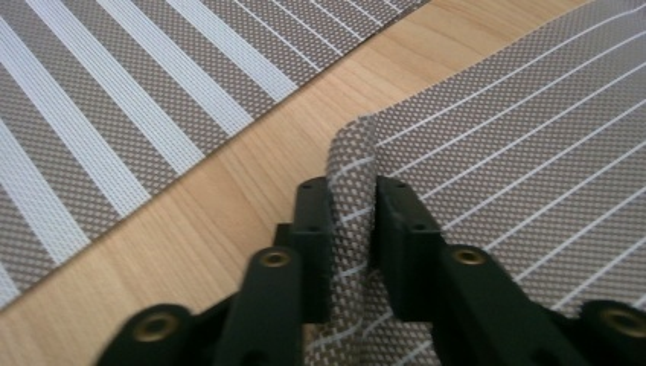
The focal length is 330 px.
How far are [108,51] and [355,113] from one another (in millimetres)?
106

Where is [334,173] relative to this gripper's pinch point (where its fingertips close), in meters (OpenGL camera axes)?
(-0.006, 0.009, 0.022)

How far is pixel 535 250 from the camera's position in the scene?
0.113 m

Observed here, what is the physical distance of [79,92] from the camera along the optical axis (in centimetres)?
12.9

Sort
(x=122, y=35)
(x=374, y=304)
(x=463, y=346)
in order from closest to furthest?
1. (x=463, y=346)
2. (x=374, y=304)
3. (x=122, y=35)

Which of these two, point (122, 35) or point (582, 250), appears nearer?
point (582, 250)

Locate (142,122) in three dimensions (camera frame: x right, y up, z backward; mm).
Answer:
(-68, 23, -125)

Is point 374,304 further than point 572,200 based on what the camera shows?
No

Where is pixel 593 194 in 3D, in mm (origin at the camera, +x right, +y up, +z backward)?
(100, -4, -121)

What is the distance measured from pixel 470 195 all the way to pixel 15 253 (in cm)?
15.3

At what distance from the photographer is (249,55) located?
0.140 metres

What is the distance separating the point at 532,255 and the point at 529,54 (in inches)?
3.60

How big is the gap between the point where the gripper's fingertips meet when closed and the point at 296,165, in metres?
0.025

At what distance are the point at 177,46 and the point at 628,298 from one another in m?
0.183

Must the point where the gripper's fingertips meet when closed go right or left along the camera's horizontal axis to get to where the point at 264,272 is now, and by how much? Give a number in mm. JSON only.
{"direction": "left", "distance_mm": 20}

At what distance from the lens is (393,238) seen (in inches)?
3.00

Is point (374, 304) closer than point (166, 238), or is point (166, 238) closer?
point (374, 304)

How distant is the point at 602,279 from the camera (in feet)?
0.345

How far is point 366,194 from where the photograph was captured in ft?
0.289

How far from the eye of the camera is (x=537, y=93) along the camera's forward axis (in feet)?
0.454

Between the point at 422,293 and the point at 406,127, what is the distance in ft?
0.246

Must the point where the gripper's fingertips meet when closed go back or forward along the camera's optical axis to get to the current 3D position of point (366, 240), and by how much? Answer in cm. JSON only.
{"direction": "back", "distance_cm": 2.6}

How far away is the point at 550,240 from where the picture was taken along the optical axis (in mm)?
114

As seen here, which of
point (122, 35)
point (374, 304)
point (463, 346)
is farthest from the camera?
point (122, 35)

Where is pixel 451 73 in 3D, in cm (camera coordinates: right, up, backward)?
(5.6, 4.7, -14.2)

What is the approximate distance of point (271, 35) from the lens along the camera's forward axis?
144mm

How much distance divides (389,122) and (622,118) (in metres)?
0.097
